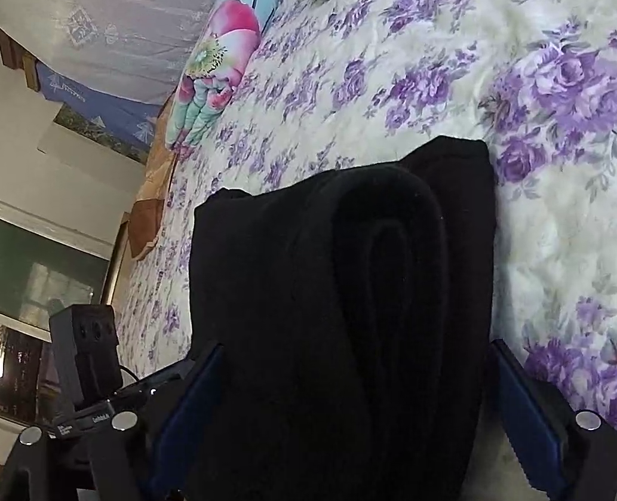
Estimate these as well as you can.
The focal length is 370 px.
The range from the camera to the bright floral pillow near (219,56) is fifty-seven centimetres.
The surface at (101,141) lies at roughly one hundred seventy-four centimetres from the camera.
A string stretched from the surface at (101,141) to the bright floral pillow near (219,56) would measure one hundred fifty-six centimetres.
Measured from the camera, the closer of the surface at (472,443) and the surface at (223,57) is the surface at (472,443).
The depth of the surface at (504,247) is ten centimetres.
